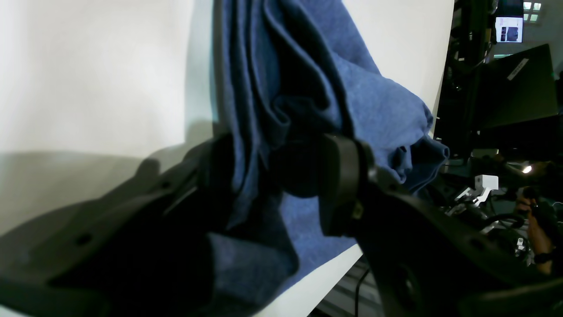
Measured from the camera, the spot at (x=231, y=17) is 0.117 meters away.
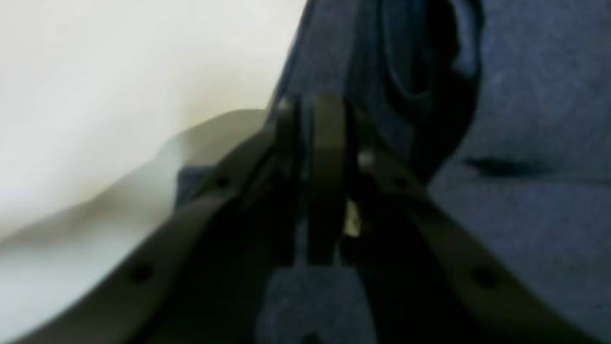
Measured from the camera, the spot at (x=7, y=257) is 0.121 meters away.
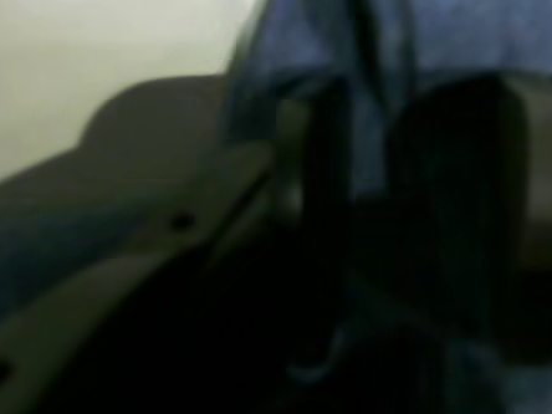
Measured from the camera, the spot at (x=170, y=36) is 0.120 meters away.
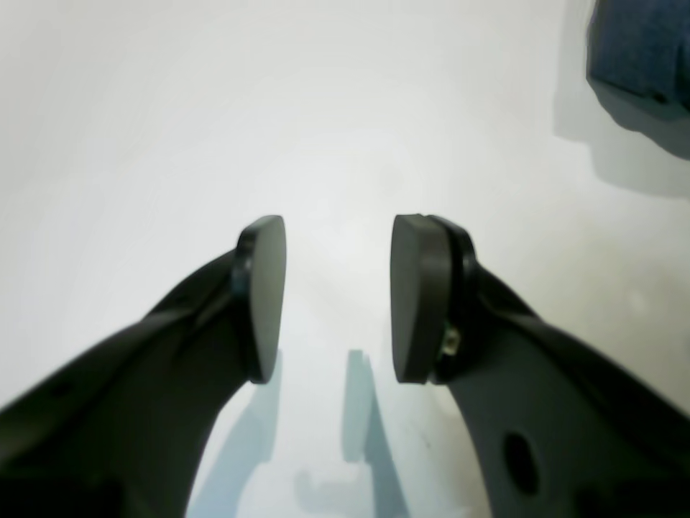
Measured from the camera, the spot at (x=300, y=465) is 0.175 meters away.
